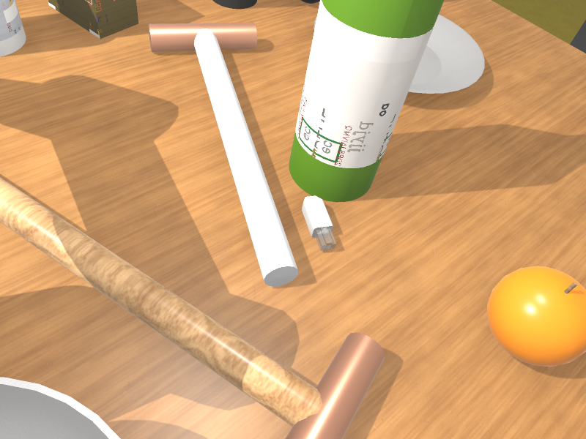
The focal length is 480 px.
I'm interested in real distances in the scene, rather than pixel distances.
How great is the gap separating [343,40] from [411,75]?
0.057m

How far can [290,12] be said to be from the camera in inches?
23.43

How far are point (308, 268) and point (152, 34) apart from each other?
297 millimetres

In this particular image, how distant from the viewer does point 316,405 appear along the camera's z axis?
0.873ft

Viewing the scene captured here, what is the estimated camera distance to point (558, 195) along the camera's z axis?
449 millimetres

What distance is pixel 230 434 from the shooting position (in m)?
0.274

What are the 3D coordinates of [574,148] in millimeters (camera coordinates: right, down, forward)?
(294, -74, 500)

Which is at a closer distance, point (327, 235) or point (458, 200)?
point (327, 235)

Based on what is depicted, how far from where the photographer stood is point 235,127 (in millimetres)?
404

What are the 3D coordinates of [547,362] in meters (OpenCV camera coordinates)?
(0.160, 0.090, 0.301)

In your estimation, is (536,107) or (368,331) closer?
(368,331)

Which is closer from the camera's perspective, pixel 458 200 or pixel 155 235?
pixel 155 235

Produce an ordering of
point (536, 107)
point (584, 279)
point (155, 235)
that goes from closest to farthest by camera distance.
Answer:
point (155, 235)
point (584, 279)
point (536, 107)

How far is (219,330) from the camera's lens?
0.287 metres

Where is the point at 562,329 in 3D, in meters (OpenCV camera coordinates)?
(0.163, 0.067, 0.289)

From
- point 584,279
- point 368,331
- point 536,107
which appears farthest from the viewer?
point 536,107

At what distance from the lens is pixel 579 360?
33.9 cm

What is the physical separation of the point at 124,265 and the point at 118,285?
1.5 centimetres

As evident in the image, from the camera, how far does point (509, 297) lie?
0.308 meters

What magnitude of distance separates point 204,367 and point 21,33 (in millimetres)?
387

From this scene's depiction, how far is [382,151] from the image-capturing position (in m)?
0.378

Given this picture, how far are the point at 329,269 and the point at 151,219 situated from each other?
13.9 centimetres

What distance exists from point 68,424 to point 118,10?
425 mm
